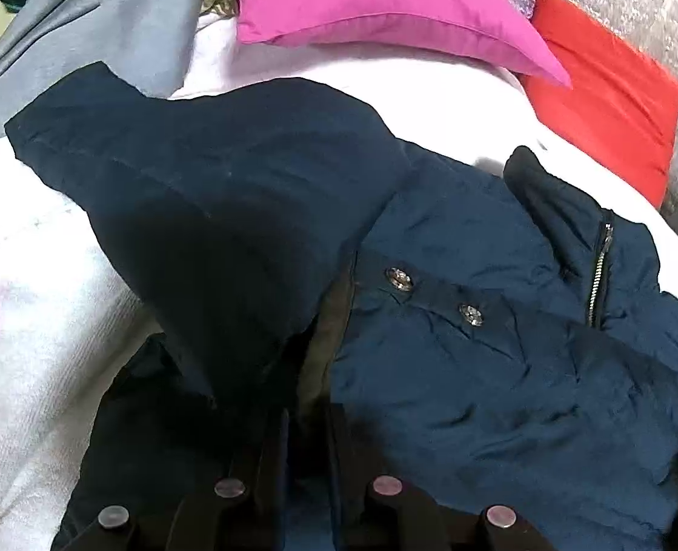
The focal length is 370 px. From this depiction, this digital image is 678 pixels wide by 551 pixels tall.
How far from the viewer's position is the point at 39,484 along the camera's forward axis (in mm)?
99

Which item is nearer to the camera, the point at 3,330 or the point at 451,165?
the point at 3,330

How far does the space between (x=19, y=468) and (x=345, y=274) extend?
0.171 metres

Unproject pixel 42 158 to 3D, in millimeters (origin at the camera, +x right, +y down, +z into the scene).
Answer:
(-213, -96, 200)

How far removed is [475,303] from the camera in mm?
177

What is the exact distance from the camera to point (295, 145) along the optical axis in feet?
0.561

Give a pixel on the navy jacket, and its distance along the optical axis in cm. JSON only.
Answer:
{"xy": [512, 364], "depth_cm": 15.9}

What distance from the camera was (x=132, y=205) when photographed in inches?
5.41

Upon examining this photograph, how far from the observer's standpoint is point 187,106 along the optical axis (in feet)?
0.659

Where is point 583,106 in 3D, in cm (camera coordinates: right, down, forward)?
(45.2, -32.2, 52.4)

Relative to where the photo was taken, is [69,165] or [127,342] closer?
[127,342]

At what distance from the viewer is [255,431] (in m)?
0.115

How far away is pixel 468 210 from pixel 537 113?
45.1 cm

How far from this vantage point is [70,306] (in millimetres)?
155

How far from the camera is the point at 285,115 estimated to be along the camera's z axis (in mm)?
184

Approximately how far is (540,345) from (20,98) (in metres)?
0.484

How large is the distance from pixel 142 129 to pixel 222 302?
14.0cm

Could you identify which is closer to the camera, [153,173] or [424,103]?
[153,173]
